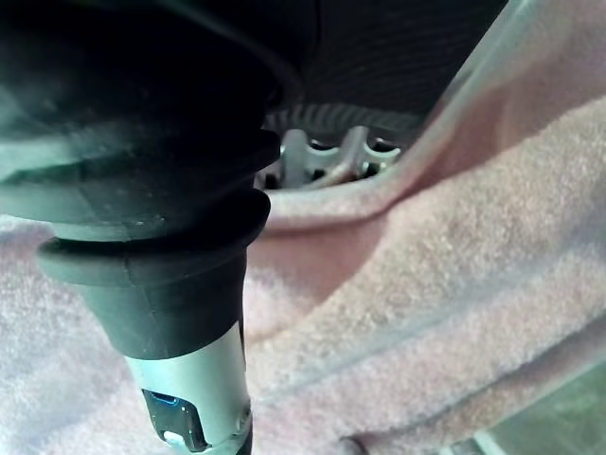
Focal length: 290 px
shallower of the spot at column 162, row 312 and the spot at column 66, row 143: The spot at column 66, row 143.
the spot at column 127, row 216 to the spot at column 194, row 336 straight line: 33 millimeters.
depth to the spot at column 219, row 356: 78 millimeters.
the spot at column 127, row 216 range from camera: 53 millimeters.
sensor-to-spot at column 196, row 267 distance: 59 millimeters.
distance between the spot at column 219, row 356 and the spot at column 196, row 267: 32 millimeters.
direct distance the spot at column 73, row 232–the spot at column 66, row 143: 23 millimeters.
